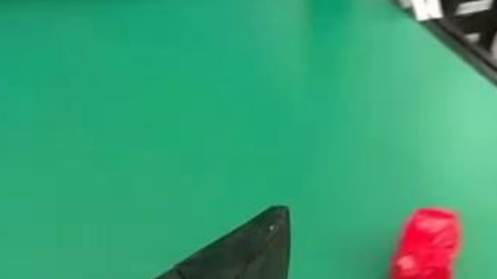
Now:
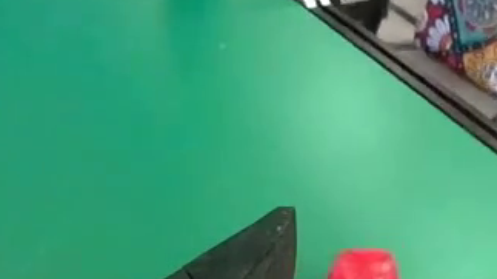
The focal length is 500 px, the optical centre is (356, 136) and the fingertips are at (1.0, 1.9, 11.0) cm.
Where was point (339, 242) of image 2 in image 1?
[417, 204]
